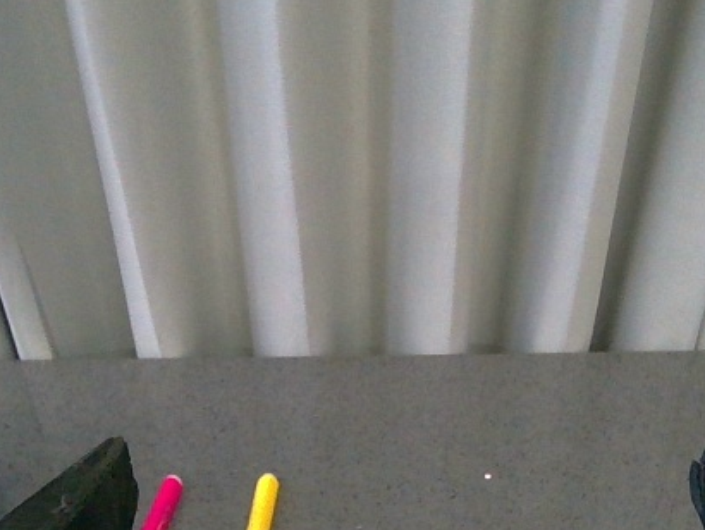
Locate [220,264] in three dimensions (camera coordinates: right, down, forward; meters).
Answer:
(-0.130, 0.000, 0.678)

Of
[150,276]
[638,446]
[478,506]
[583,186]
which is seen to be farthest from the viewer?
[150,276]

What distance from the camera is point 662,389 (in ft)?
1.973

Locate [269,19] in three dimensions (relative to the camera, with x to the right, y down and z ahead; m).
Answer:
(-0.063, -0.183, 0.525)

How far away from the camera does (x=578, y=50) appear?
0.553 metres

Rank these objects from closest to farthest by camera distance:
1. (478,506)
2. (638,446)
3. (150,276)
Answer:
(478,506) → (638,446) → (150,276)

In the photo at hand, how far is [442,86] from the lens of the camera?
1.839ft

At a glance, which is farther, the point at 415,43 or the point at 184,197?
the point at 184,197

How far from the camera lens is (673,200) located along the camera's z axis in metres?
0.592

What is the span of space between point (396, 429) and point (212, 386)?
0.584 feet

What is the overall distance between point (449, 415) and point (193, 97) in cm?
35.0

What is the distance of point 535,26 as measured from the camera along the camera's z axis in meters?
0.580

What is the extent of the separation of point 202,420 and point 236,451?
0.183 ft

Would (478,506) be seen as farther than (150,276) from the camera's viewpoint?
No

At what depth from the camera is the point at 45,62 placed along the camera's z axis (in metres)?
0.576

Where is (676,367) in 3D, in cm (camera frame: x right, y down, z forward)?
(30.1, 9.5, 63.1)

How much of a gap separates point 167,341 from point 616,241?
1.456ft

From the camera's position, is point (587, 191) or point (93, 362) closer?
point (587, 191)

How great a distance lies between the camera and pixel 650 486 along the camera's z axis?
1.615ft

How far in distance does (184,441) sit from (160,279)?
0.534 feet

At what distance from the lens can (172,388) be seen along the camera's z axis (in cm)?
62.0

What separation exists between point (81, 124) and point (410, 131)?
0.285 m

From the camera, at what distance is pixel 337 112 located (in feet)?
1.964
